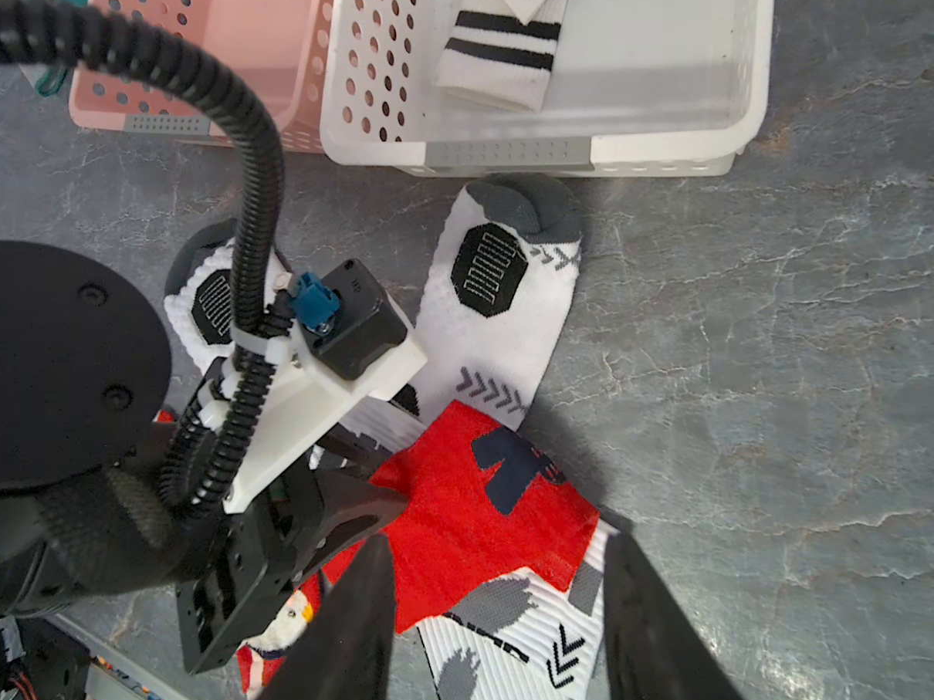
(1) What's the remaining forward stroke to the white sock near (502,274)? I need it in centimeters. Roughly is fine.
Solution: 21 centimeters
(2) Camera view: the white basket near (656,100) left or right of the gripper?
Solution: Right
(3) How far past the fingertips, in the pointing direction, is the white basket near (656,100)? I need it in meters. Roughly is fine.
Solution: 0.23 meters
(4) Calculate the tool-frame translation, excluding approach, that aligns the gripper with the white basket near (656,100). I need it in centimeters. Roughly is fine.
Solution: 9 centimeters to the right / 4 centimeters up
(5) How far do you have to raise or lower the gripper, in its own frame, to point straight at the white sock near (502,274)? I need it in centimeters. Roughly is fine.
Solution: 5 centimeters down
